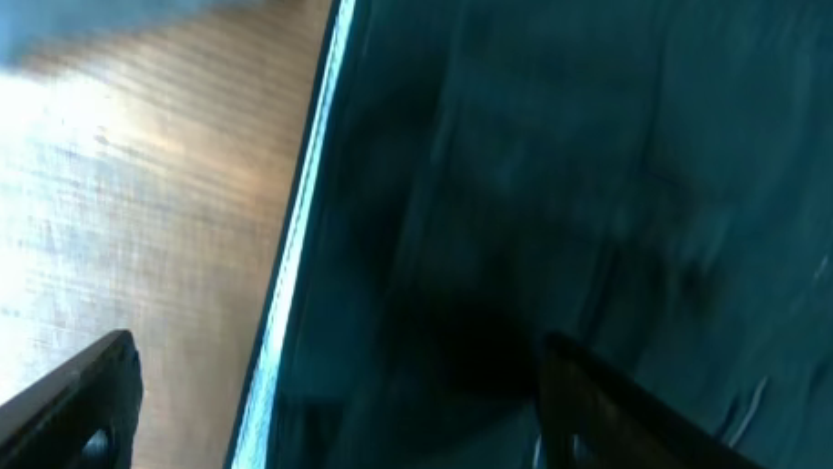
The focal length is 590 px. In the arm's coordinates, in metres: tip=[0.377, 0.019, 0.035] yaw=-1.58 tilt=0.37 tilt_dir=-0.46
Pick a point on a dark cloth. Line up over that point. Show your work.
Dark cloth: pixel (640, 188)
Going straight down, the gripper lands at: (307, 274)
Offset right in the image ≈ 0.087 m
Offset up in the image ≈ 0.018 m
Image right, in the arm's axes = (cos(yaw), sin(yaw)) = (cos(-1.58), sin(-1.58)) = (-0.009, -1.000)
Image up, in the arm's axes = (-sin(yaw), cos(yaw)) = (1.000, -0.009)
Move = offset right · image right + offset up · image up = 0.087 · (-0.009, -1.000) + 0.018 · (1.000, -0.009) = (0.017, -0.087) m
New position = tip + move = (0.377, 0.019) + (0.017, -0.087) = (0.394, -0.068) m
Length of the move = √(0.017² + (-0.087)²) = 0.089 m
Lined up before the move (within 0.02 m)? 0.089 ≥ 0.02, so no
